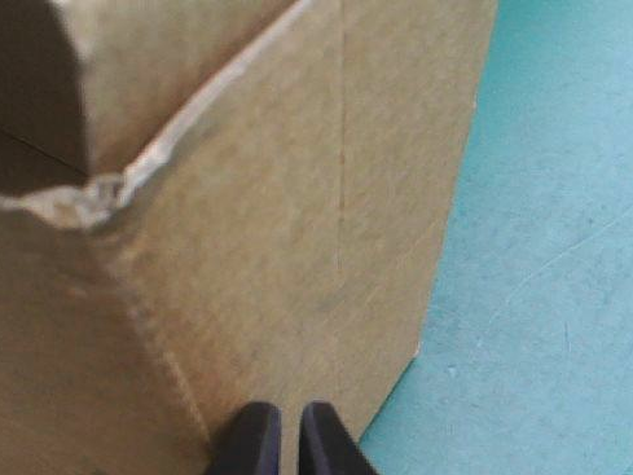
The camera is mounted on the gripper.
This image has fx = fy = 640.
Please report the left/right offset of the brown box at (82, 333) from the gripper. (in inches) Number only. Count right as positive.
-1.2
